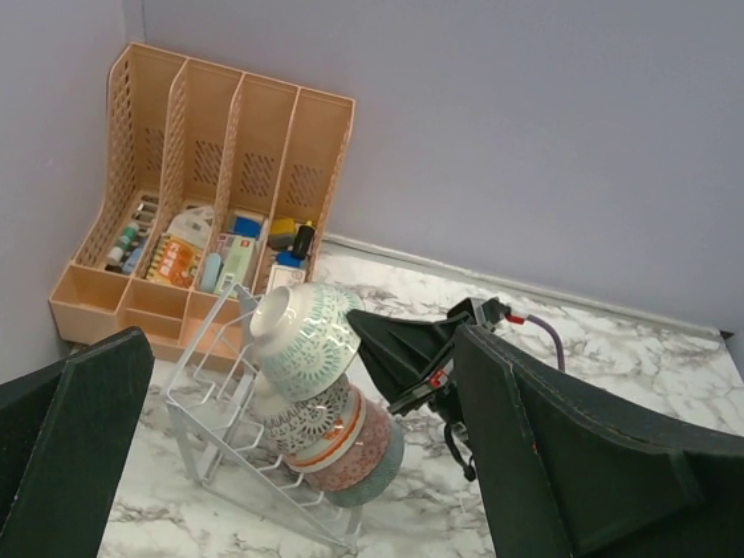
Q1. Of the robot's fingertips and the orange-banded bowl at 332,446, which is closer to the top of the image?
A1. The robot's fingertips are closer to the top edge than the orange-banded bowl at 332,446.

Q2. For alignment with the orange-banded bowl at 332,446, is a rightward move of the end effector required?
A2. Yep.

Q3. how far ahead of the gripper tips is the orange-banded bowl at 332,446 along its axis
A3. Along the gripper's pointing direction, the orange-banded bowl at 332,446 lies ahead of the fingertips by 11.9 cm.

